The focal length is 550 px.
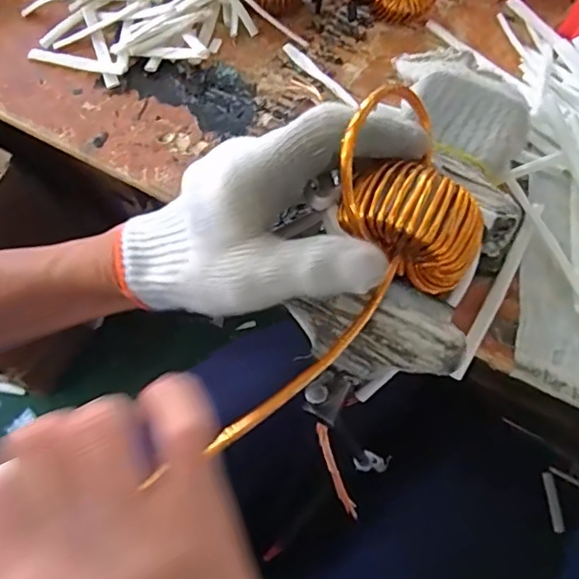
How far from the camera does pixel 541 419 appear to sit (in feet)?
4.082

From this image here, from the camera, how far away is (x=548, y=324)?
1.400 feet

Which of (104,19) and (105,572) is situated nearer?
(105,572)

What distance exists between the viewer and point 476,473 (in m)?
1.307

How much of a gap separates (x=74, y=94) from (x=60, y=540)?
0.434 m

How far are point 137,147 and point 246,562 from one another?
37.2 cm

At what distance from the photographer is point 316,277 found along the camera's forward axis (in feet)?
0.829

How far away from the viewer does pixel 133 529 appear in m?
0.183

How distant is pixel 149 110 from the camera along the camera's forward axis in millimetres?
493

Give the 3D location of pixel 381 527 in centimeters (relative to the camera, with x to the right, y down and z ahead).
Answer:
(21.5, 55.5, 137.2)

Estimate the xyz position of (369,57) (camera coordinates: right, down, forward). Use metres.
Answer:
(0.078, -0.226, 0.520)

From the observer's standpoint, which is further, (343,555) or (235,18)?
(343,555)

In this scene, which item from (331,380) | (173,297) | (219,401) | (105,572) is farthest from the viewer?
(219,401)

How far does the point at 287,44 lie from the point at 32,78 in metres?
0.250

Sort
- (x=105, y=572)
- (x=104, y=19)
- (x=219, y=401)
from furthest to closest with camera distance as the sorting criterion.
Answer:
(x=104, y=19), (x=219, y=401), (x=105, y=572)

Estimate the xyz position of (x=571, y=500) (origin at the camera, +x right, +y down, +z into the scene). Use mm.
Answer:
(568, 420, 1188)

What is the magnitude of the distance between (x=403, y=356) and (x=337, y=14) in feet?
1.320

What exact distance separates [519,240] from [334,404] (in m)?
0.221

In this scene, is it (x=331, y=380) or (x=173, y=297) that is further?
(x=331, y=380)

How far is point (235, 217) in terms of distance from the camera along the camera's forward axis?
0.265 meters

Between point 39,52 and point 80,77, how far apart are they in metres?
0.053

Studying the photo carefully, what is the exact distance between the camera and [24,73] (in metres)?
0.503

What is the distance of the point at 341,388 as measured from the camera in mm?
339
